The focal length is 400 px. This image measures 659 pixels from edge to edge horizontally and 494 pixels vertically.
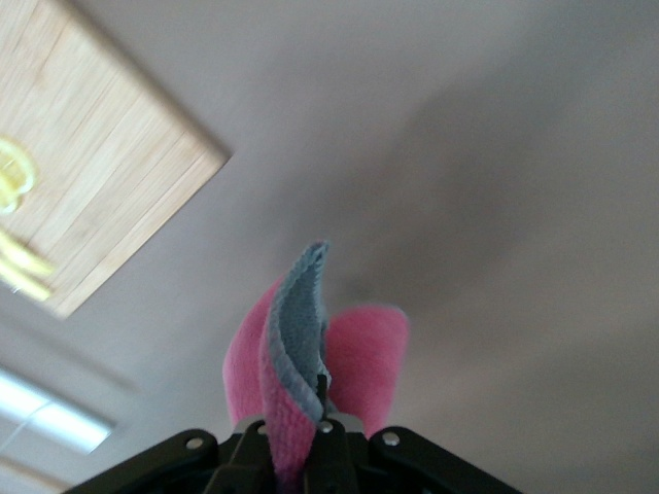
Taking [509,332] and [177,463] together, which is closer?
[177,463]

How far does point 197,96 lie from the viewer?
33.0cm

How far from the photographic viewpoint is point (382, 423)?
0.623 feet

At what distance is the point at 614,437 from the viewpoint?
50.6 cm

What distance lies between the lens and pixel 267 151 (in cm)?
34.9

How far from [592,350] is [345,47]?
1.317 feet

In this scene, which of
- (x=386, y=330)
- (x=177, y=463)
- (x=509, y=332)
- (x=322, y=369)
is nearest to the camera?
(x=177, y=463)

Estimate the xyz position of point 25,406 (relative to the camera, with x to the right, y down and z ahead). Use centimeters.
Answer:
(-49.3, 25.3, 63.4)

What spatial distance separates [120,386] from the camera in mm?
584

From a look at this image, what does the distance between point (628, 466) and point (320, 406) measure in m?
0.623

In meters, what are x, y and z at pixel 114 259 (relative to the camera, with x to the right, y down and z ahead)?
(-0.235, 0.012, 0.428)

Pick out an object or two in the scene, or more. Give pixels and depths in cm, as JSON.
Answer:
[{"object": "cloth", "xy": [359, 349], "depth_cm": 21.2}]

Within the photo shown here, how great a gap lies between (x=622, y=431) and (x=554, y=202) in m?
0.358

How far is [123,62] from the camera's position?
1.036 feet

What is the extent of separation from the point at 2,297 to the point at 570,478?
0.813m

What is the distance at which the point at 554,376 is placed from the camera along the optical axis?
0.459 m

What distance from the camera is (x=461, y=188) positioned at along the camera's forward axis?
34.5 cm

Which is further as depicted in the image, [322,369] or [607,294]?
[607,294]
